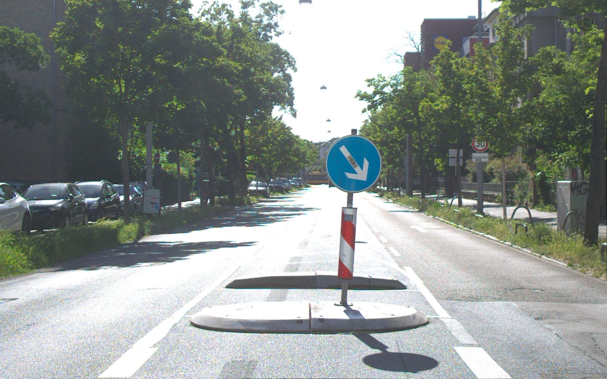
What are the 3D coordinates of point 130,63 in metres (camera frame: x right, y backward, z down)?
(-4.98, -31.50, -3.54)

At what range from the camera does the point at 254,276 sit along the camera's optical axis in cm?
1721

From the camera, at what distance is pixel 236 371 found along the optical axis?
8.62 m

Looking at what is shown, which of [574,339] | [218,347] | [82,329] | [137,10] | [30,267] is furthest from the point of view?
[137,10]

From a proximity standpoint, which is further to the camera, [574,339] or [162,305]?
[162,305]

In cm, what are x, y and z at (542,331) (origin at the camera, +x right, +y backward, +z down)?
(245, -1102, 148)

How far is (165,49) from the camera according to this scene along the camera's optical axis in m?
31.9

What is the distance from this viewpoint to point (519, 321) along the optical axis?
1194 cm

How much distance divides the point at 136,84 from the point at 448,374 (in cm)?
2593

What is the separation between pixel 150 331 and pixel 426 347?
289cm

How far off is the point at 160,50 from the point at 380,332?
22.4m

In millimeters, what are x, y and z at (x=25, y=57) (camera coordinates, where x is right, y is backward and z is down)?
(-15008, -58927, -6912)

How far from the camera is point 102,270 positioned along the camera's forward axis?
19.9 m

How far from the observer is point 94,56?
3367 cm

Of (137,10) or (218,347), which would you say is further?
(137,10)

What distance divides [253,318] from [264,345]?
1.06 metres

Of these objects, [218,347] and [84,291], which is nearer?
[218,347]

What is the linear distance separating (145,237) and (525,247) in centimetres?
1124

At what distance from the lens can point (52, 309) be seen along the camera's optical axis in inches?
513

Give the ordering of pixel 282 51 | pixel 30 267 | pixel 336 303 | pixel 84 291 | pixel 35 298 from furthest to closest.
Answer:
pixel 282 51 > pixel 30 267 > pixel 84 291 > pixel 35 298 > pixel 336 303

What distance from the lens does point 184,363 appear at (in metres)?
9.00

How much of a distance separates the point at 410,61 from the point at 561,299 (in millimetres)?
60080

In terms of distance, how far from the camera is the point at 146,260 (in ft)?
70.7
